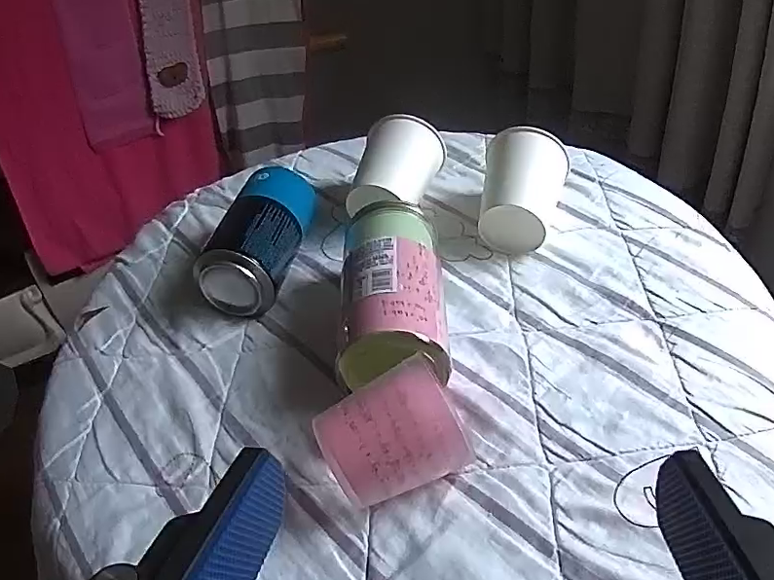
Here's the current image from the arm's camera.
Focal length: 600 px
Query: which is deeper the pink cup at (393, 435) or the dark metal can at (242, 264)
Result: the dark metal can
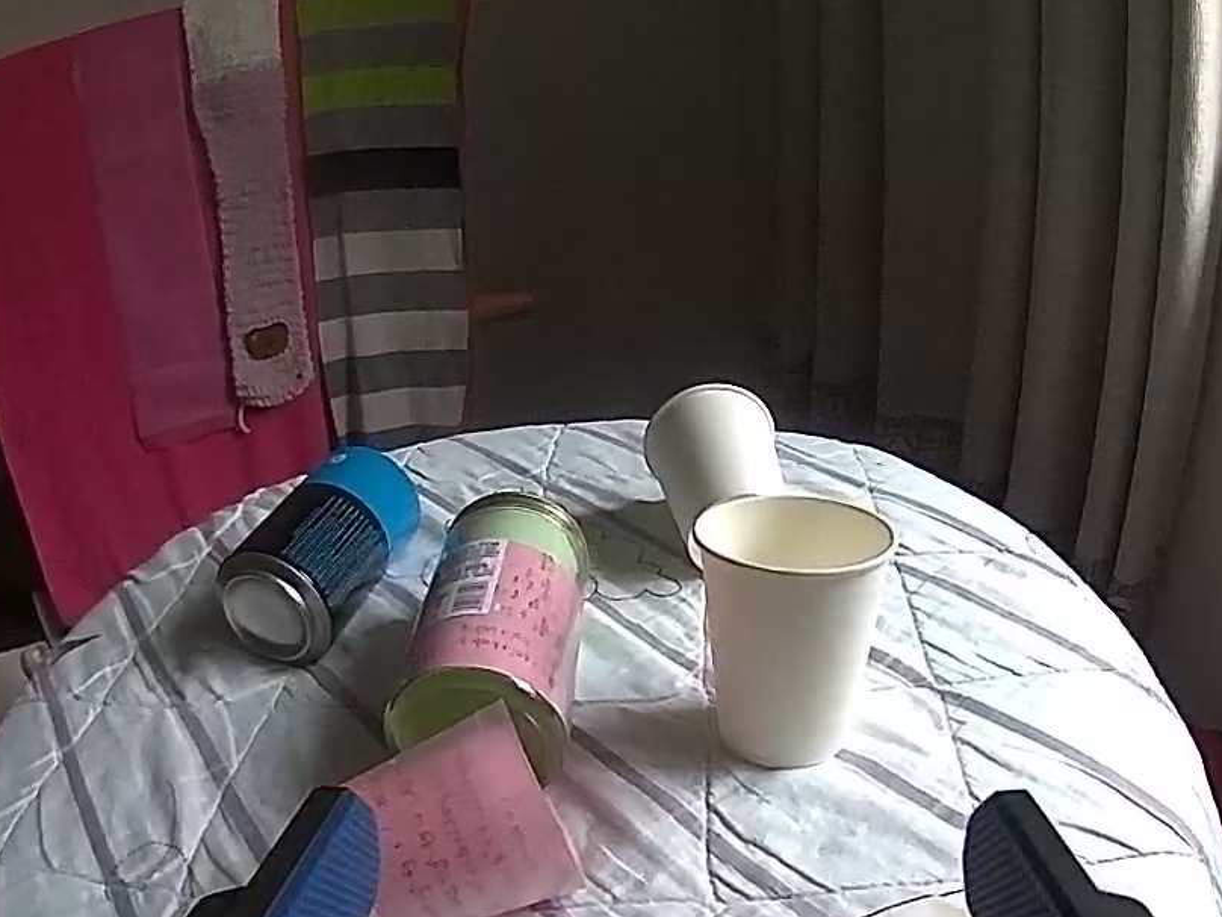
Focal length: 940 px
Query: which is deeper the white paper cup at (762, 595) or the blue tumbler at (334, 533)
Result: the blue tumbler
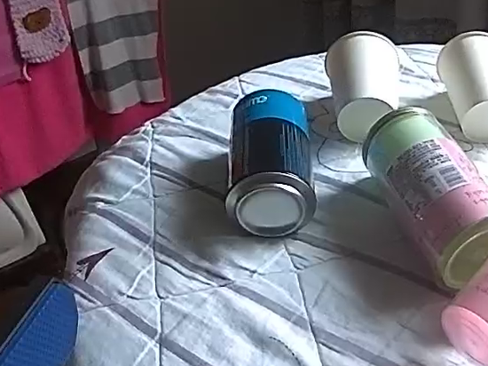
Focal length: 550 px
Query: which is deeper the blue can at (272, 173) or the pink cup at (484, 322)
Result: the blue can
